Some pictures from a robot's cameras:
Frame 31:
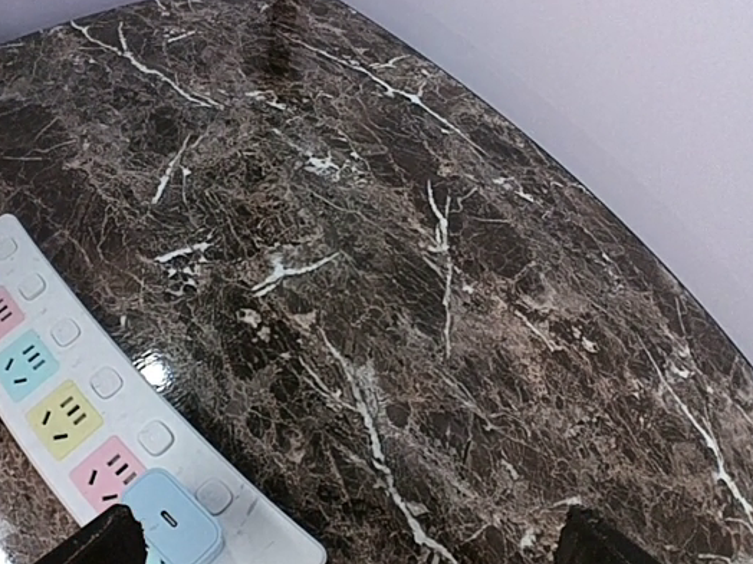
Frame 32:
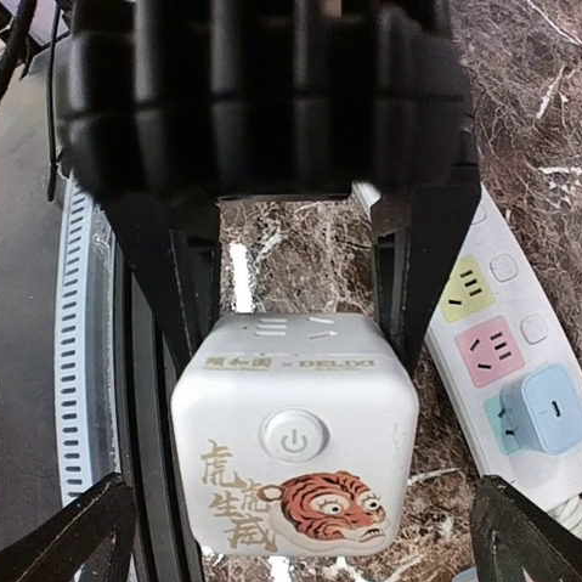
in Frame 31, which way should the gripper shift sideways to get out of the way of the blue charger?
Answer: right
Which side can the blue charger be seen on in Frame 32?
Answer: right
